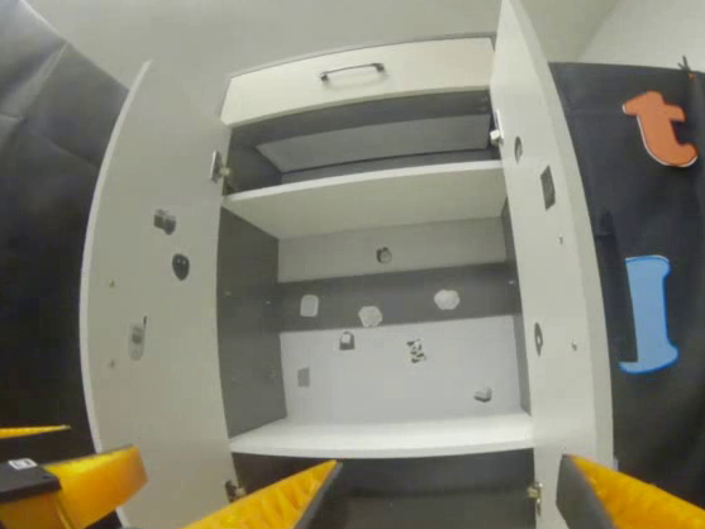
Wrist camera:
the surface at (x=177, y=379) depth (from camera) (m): 0.553
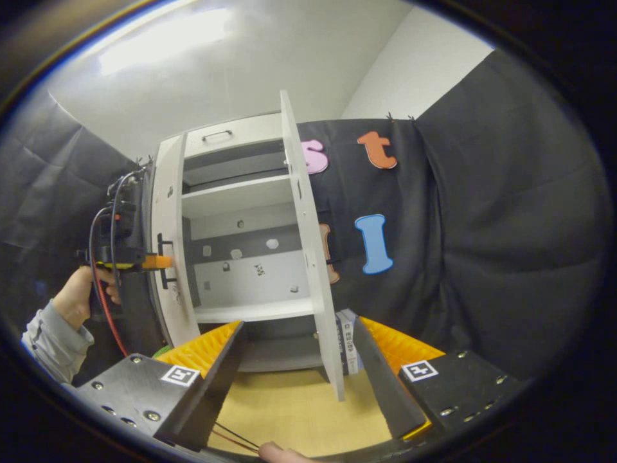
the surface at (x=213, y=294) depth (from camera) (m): 0.818
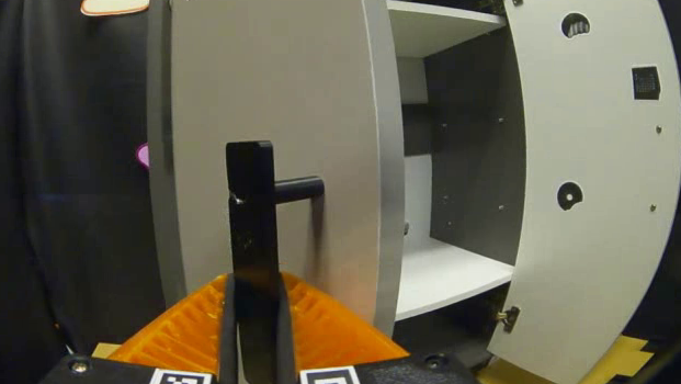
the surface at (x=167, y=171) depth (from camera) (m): 0.290
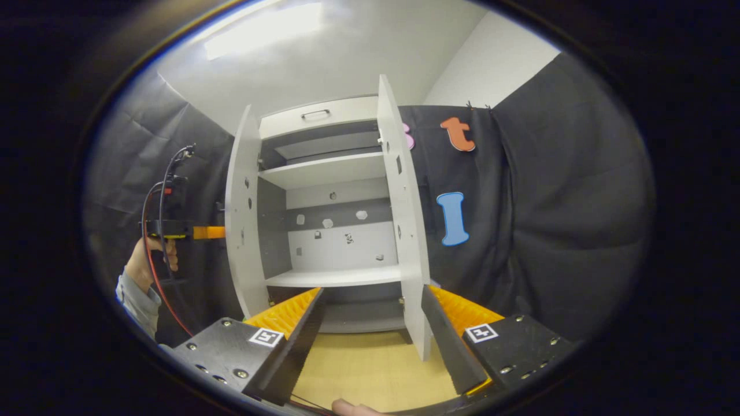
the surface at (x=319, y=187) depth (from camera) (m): 0.872
